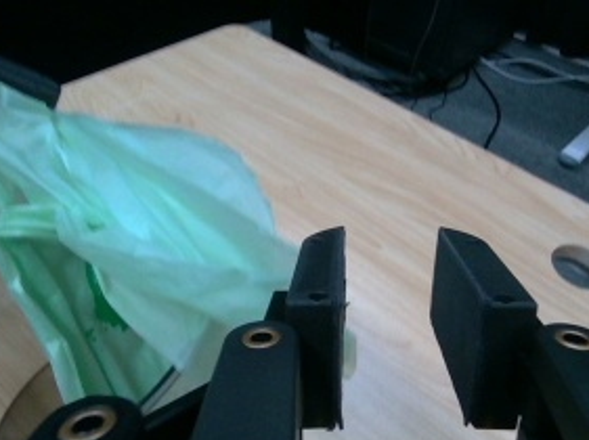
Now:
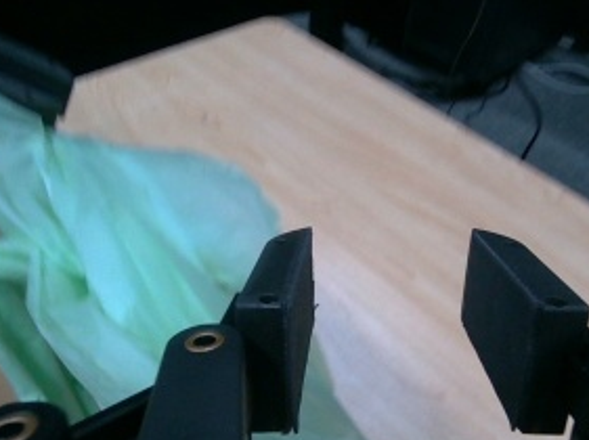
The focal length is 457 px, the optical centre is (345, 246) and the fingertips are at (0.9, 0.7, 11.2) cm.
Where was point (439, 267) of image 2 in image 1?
[403, 238]
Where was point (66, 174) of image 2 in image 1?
[75, 149]
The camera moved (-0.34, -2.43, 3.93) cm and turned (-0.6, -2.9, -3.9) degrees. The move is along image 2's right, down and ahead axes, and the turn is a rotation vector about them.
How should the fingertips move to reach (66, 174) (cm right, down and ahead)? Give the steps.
Same point in image 1: (75, 149)
Lens distortion: small
Without the rotation = (75, 149) rotated by (0.6, 2.9, 3.9) degrees = (112, 130)
Parallax in x = 112 - 66 = 46 px
Pixels from centre = 112 - 345 = -233 px
Depth = (focal length * move right - pixels from centre * move ahead) / parallax = (457 * (-0.34) - (-233) * 3.93) / 46 = (-155.38 - (-915.69)) / 46 = 760.31 / 46 = 16.5 cm
Right of the camera = (x - centre x) * depth / focal length = (66 - 345) * 16.5 / 457 = -10.1 cm
Down from the camera = (y - centre y) * depth / focal length = (174 - 246) * 16.5 / 457 = -2.6 cm
From the fingertips = (right, down, depth) - fingertips = (-10.1, -2.6, 16.5) - (0.9, 0.7, 11.2) = (-11.0, -3.3, 5.3) cm
Between the fingers? no
